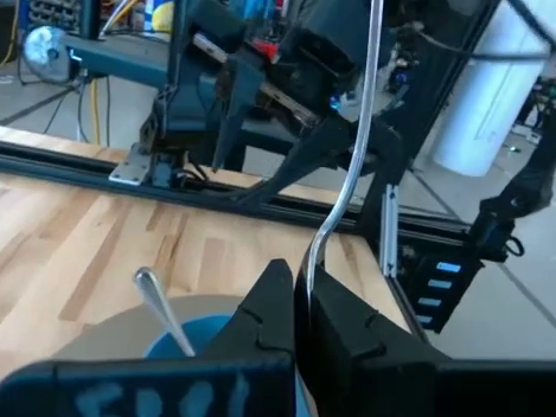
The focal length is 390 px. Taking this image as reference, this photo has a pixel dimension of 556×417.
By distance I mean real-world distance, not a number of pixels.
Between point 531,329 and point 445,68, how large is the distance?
187.2 cm

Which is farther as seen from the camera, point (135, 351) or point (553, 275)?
point (553, 275)

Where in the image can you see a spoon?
(359, 138)

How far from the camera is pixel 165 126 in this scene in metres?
0.55

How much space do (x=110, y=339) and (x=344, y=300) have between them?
0.35m

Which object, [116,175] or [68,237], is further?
[116,175]

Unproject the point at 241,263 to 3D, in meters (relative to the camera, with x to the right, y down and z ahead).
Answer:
(-0.052, 0.077, 0.531)

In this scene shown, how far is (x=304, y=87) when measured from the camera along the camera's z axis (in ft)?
0.96

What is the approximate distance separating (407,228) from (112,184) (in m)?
0.53

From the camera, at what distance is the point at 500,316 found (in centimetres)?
193.9

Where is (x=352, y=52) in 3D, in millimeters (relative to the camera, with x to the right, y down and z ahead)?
(49, -103, 256)

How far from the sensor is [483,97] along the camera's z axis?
11.842ft

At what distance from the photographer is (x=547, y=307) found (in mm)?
2124

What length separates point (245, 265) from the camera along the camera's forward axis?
1.736 ft

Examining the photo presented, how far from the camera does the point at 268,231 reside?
0.62m

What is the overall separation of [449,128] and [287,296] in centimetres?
424.7

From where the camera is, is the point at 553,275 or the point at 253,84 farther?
the point at 553,275

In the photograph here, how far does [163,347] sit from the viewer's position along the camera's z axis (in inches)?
11.51
